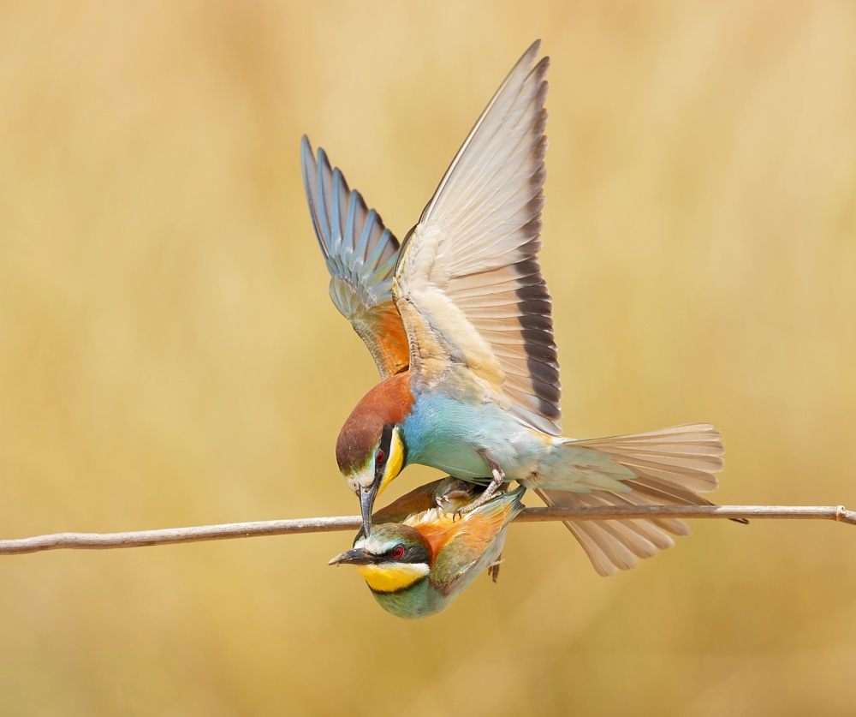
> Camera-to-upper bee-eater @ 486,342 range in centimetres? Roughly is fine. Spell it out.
sixty-seven centimetres
